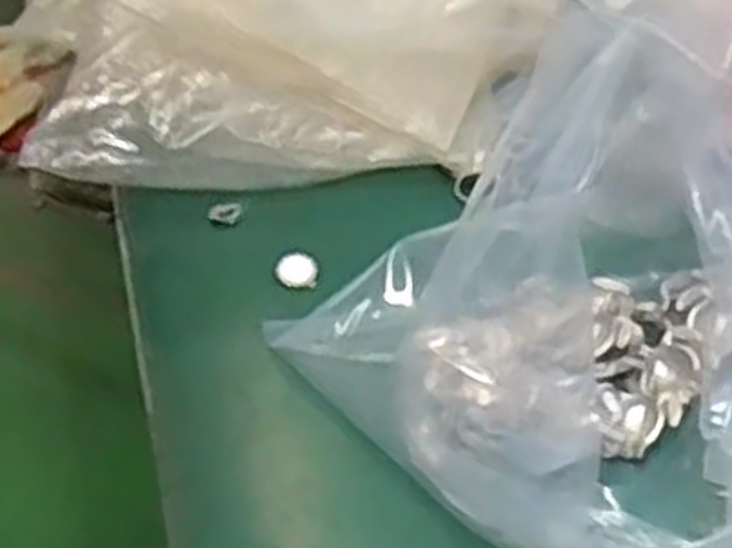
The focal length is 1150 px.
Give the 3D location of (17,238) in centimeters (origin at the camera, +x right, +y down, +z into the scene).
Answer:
(-48.8, -5.0, 164.2)

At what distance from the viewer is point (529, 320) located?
1.873 ft

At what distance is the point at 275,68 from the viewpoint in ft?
2.229

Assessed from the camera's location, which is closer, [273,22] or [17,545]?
[273,22]

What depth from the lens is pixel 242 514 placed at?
0.521 metres

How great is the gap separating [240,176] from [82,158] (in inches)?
3.45

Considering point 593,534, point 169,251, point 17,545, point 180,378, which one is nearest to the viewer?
point 593,534

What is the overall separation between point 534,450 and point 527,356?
0.071 metres

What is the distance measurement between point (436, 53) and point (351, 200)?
0.109m

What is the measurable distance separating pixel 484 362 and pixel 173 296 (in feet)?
0.568

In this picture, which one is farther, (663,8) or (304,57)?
(304,57)

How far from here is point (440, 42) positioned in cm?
70.4

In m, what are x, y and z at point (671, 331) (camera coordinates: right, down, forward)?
(0.156, 0.029, 0.579)

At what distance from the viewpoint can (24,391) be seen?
1.416 meters

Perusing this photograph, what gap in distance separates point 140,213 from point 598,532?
1.043 feet

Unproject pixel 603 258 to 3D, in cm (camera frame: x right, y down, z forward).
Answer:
(12.9, -0.8, 61.5)

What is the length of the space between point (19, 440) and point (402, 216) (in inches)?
33.67

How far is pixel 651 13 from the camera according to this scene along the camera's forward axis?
1.936ft

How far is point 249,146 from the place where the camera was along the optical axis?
0.658 metres

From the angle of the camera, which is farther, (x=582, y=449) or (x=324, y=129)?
(x=324, y=129)

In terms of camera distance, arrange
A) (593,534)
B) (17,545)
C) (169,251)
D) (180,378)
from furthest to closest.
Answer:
(17,545) → (169,251) → (180,378) → (593,534)

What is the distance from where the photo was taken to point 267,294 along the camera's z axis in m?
0.622

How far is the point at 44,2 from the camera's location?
2.729 feet
